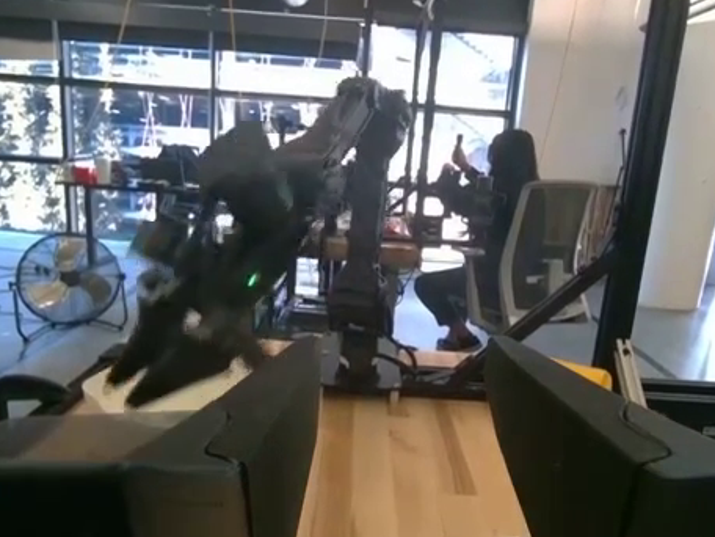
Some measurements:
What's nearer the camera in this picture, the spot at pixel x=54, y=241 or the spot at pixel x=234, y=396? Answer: spot at pixel x=234, y=396
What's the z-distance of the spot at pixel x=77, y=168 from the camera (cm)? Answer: 400
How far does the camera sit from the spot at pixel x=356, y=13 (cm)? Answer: 415
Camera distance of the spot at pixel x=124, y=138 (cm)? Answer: 429
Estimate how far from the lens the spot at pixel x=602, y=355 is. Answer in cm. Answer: 71
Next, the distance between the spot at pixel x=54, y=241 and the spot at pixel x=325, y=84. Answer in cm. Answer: 238
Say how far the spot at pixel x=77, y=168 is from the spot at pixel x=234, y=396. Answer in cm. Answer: 456
